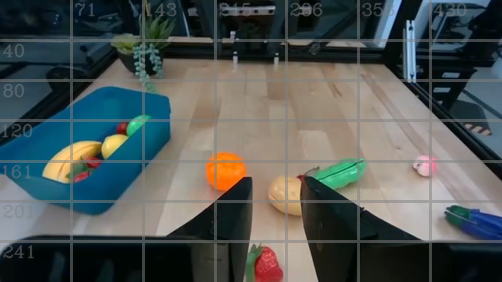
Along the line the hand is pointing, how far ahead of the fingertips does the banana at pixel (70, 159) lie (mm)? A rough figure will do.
About 198 mm
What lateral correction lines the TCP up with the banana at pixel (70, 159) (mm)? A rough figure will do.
Left 245 mm
